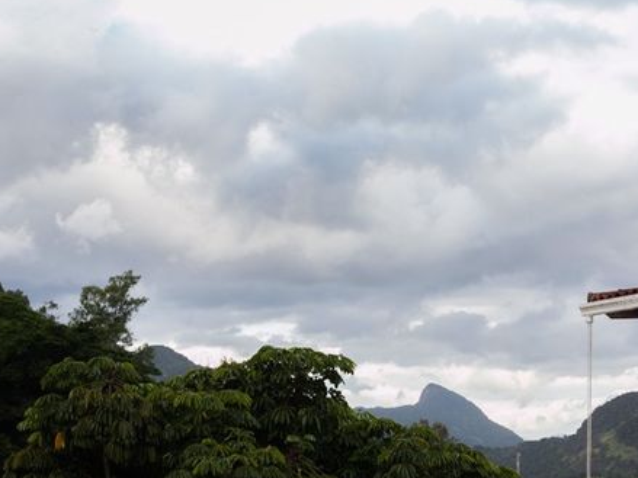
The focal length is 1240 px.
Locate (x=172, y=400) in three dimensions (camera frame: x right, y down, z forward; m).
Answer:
(-1.72, 1.90, 14.45)

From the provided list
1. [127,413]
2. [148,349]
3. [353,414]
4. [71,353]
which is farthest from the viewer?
[148,349]

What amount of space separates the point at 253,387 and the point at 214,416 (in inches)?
52.7

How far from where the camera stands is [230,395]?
580 inches

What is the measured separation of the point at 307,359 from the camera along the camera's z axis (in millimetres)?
15507

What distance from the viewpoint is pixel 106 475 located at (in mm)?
14309

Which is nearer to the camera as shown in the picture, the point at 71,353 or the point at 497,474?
the point at 497,474

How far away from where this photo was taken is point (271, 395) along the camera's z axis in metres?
15.8

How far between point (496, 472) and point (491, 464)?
17cm

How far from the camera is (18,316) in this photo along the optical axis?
156 feet

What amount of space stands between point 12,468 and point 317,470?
3.64 metres

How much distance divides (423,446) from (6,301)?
36.1 metres

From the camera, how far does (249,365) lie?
15831mm

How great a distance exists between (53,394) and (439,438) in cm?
498

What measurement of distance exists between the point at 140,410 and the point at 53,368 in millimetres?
1386

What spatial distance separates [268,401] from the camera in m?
15.7

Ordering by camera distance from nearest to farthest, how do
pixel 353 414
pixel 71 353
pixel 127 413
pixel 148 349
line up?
pixel 127 413 → pixel 353 414 → pixel 71 353 → pixel 148 349

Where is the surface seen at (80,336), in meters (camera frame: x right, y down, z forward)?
(-8.76, 3.58, 45.14)

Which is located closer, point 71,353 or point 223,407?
point 223,407

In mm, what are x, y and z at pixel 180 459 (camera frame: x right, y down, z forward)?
(-1556, 2491, 13840)

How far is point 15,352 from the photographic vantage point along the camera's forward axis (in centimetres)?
4381

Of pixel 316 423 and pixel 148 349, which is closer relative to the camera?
pixel 316 423

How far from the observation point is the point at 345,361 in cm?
1563
